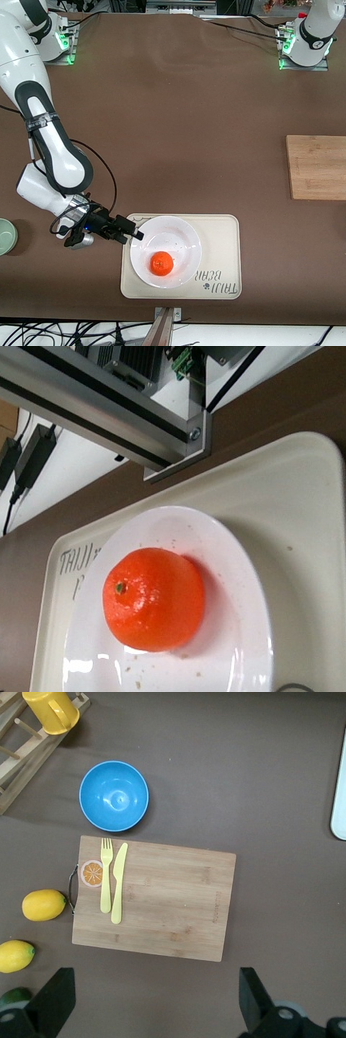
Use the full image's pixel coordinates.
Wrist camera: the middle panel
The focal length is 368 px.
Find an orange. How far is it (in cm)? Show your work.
Position in the image: (154, 600)
Endpoints: (102, 599), (205, 599)
Apparent span = 205 - 102 = 103 px
Physical span ≈ 7.3 cm
Depth = focal length × physical span / apparent span = 368 × 7.3 / 103 = 26.1 cm
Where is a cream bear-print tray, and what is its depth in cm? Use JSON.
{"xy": [310, 520], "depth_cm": 22.3}
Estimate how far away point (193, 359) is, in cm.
34.5
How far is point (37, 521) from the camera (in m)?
0.591
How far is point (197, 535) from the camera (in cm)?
26.2
